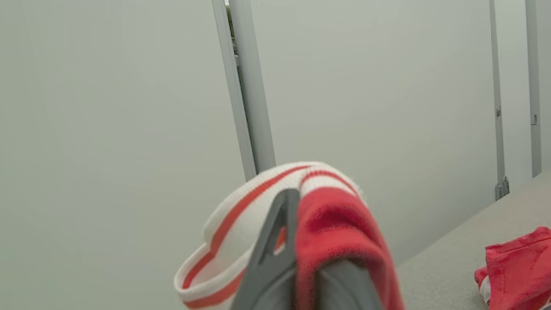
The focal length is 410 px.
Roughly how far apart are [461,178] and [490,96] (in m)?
0.349

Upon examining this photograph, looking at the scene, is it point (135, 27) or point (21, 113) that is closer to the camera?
point (21, 113)

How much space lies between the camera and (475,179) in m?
1.379

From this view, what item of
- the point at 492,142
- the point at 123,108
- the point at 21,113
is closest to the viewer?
the point at 21,113

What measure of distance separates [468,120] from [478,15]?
35.5 cm

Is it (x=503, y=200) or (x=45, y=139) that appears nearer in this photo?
(x=45, y=139)

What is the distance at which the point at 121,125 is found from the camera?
0.637 meters

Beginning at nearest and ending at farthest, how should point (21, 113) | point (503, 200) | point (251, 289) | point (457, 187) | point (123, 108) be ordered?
1. point (251, 289)
2. point (21, 113)
3. point (123, 108)
4. point (503, 200)
5. point (457, 187)

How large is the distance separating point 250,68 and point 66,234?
0.414m

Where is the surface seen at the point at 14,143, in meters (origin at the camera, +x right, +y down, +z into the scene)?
(-0.335, -0.014, 0.553)

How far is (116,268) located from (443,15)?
1.099 m

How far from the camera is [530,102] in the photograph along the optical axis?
129.4 cm

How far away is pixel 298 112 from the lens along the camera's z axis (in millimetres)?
854

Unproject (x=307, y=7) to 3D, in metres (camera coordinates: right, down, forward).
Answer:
(0.068, -0.307, 0.854)

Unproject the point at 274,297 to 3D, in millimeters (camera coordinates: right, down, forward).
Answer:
(0, 25, 70)

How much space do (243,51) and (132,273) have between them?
430mm

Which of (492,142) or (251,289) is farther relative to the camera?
(492,142)

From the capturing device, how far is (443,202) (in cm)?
124.4

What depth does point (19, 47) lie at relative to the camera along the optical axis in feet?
1.818

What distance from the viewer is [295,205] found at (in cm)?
9.3

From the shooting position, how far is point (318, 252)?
7.6 centimetres

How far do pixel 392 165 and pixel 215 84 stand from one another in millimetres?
554

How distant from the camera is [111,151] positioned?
629mm
